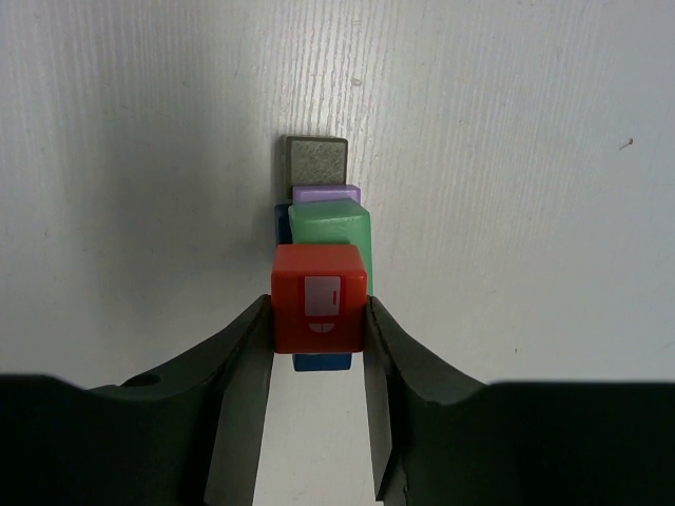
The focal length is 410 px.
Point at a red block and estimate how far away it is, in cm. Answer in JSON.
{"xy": [320, 279], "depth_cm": 12.8}
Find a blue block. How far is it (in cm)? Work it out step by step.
Pixel: (320, 363)
Endpoints: (293, 363), (350, 361)
Size in the image = sqrt((350 - 293)**2 + (363 - 361)**2) = 57 px
True size ~ 2.9 cm
Distance from the camera = focal length * true size / size in the image = 410 * 2.9 / 57 = 20.9 cm
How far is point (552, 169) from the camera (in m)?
0.251
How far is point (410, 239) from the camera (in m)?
0.248
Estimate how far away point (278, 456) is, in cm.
27.9
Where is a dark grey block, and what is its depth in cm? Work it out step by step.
Pixel: (314, 160)
Endpoints: (286, 167), (346, 167)
Size in the image = 346 - 286 = 60 px
True size ~ 2.8 cm
Distance from the camera = focal length * true size / size in the image = 410 * 2.8 / 60 = 19.1 cm
